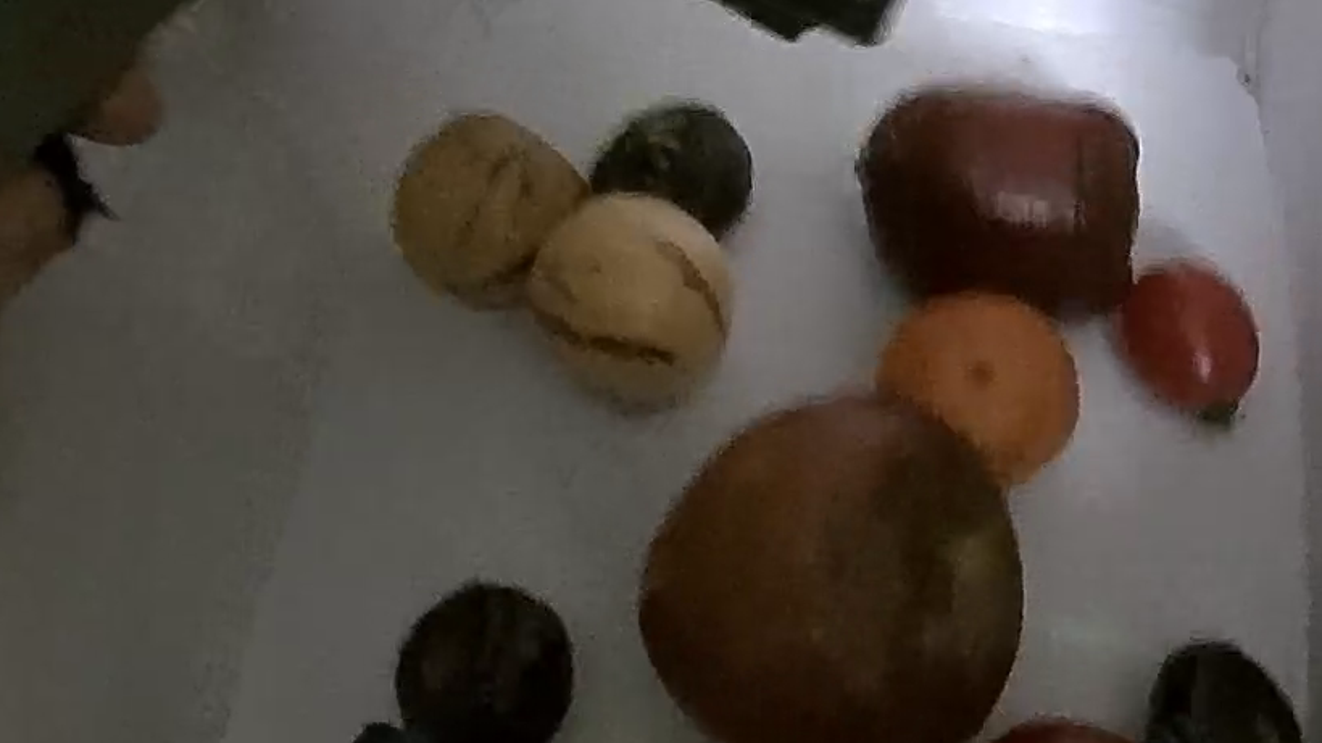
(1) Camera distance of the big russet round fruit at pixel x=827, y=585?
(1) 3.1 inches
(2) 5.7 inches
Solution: 2
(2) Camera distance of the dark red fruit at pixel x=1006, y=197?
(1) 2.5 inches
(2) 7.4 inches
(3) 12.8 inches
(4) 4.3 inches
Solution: 2
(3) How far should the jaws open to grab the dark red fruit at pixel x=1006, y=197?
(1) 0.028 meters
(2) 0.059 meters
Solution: 2
